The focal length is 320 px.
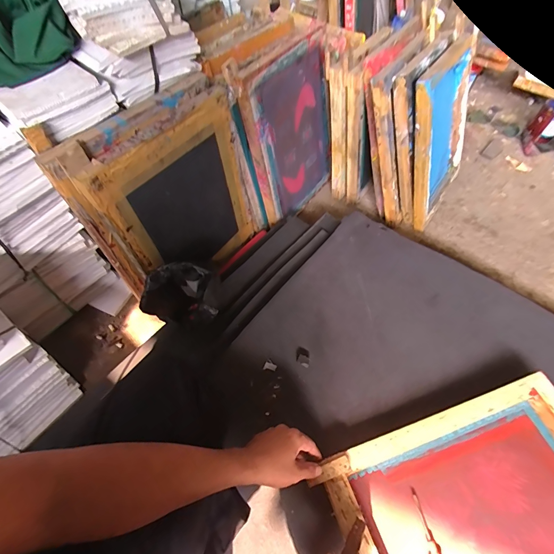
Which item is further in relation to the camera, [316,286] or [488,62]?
[488,62]

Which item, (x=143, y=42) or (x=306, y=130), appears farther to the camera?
(x=306, y=130)

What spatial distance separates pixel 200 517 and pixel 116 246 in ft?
1.68

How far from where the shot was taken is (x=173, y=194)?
683 millimetres

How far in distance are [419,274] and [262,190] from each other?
475mm

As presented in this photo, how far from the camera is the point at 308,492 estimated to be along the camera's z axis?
55.4cm

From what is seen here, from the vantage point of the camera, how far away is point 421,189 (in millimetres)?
931

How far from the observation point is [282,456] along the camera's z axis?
0.47 meters

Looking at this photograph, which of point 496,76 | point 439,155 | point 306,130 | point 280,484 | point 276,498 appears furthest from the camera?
point 496,76

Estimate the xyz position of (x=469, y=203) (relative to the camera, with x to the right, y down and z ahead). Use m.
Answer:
(0.667, -0.255, 1.114)

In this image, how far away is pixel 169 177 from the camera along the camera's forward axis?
650mm

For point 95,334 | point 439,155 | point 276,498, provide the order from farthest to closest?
1. point 439,155
2. point 95,334
3. point 276,498

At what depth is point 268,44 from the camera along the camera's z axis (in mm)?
789

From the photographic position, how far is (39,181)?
630mm

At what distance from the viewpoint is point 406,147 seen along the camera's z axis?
0.88 m

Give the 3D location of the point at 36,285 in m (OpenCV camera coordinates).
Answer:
(-0.549, 0.019, 0.735)

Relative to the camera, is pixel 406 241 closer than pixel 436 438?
No

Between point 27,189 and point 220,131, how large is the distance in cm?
39.5

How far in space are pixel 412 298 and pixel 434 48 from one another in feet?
2.19

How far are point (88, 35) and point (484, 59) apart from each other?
141.8 cm

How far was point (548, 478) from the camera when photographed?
1.833 ft

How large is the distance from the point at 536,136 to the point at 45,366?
5.674ft

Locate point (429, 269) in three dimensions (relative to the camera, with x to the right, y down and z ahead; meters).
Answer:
(0.378, -0.018, 0.798)
